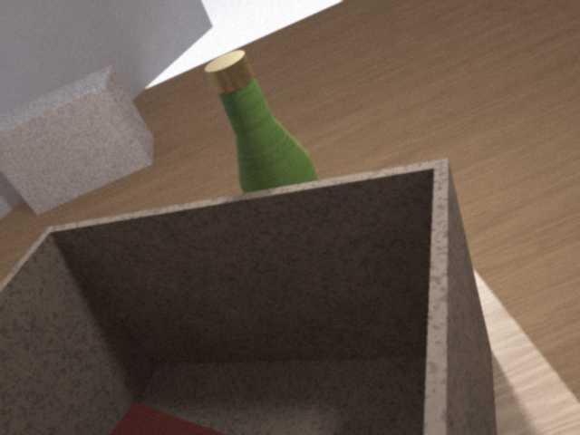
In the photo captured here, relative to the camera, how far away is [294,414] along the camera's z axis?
39.8 centimetres

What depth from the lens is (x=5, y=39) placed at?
11.461 ft

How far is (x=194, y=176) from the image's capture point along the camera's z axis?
9.528 feet

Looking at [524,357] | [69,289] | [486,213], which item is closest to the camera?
[524,357]

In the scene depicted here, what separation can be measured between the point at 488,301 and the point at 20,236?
3.206 m

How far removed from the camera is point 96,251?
0.403 metres

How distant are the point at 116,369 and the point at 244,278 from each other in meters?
0.151

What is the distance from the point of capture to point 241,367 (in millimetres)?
453

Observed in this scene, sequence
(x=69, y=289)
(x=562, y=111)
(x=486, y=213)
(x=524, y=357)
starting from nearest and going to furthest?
(x=524, y=357)
(x=69, y=289)
(x=486, y=213)
(x=562, y=111)

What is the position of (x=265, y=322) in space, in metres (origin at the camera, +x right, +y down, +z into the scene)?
(-0.019, 0.082, 0.413)

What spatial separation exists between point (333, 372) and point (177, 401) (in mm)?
139

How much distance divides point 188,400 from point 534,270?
1404 millimetres

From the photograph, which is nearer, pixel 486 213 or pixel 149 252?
pixel 149 252

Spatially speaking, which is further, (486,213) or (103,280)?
(486,213)

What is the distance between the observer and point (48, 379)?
38.1 cm

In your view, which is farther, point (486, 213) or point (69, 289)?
point (486, 213)

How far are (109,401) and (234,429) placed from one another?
0.354 ft

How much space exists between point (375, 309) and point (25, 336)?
24.5 cm

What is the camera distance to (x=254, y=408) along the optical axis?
416 millimetres

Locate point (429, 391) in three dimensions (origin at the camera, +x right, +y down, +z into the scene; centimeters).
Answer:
(4.9, 6.1, 18.7)

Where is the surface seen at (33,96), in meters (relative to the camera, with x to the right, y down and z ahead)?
(-1.768, -0.836, 3.656)

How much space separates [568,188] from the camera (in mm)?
1803

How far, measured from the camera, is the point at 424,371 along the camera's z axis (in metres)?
0.387
